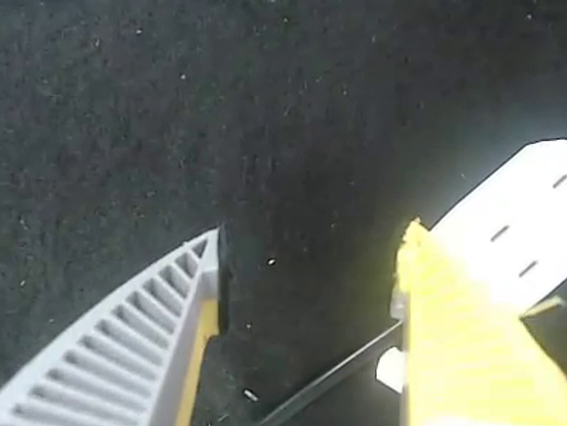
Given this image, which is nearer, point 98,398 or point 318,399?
point 98,398

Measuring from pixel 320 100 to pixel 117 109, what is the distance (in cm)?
5.7

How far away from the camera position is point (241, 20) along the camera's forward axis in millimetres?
182

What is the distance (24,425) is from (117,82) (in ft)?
0.381

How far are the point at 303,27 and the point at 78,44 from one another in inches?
2.52

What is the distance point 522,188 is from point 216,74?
0.292 feet

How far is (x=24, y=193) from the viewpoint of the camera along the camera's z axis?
17.3 centimetres

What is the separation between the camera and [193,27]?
0.593ft

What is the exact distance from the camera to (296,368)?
0.586 feet

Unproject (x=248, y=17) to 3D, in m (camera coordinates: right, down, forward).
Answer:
(-0.010, -0.057, 0.183)

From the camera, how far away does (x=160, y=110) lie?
0.178m

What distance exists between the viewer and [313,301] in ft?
0.591

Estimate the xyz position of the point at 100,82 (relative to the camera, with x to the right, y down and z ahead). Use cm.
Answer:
(-5.1, -3.6, 17.7)

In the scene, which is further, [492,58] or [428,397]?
[492,58]

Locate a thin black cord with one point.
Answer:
[294,399]

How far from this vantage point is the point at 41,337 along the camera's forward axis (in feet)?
0.564

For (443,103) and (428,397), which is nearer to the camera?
(428,397)

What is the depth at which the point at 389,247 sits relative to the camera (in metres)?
0.183
